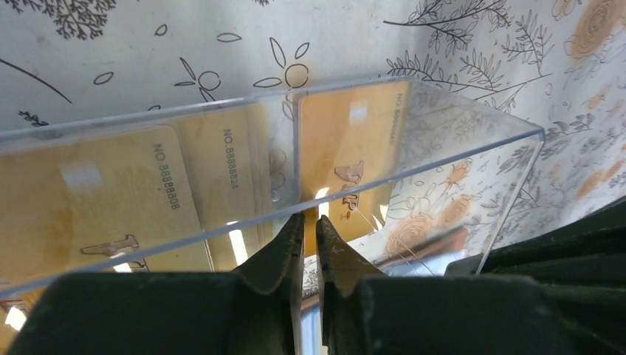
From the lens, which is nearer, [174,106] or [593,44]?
[174,106]

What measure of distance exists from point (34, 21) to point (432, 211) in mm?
210

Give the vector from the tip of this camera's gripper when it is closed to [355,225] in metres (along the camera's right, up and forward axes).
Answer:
(0.025, -0.006, 0.028)

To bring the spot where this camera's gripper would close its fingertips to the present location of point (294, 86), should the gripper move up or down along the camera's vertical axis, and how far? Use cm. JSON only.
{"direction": "up", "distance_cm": 5.4}

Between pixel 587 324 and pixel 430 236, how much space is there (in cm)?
12.1

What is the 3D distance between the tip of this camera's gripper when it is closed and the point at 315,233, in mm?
8

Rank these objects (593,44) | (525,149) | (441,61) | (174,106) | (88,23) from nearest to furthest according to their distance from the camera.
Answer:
(88,23) → (174,106) → (441,61) → (593,44) → (525,149)

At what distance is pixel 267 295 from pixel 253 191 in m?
0.089

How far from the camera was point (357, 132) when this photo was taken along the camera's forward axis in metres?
0.142

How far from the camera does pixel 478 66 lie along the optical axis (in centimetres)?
15.9

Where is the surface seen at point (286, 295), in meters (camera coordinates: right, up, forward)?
(-0.006, -0.024, 0.067)

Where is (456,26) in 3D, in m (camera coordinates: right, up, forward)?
(0.063, 0.068, 0.139)

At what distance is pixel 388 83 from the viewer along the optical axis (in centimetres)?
13.7

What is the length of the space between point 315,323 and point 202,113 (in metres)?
0.154

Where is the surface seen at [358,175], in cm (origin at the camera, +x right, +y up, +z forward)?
(2.1, 0.3, 15.3)

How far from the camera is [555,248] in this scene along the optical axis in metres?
0.119

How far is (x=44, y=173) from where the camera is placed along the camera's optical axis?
9.2 cm

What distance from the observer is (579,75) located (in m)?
0.208

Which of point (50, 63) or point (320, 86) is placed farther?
point (320, 86)

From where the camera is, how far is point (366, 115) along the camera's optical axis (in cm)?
14.0

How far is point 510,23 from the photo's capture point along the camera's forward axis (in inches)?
6.01

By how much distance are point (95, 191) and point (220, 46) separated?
0.060 metres

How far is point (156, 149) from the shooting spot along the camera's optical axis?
0.342ft

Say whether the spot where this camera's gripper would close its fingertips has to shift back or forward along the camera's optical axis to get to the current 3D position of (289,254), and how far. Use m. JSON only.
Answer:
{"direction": "back", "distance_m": 0.055}

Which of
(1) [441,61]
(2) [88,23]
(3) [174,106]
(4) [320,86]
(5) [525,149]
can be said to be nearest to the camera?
(2) [88,23]

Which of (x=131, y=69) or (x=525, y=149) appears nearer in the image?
(x=131, y=69)

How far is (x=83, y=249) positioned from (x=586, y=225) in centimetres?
17.9
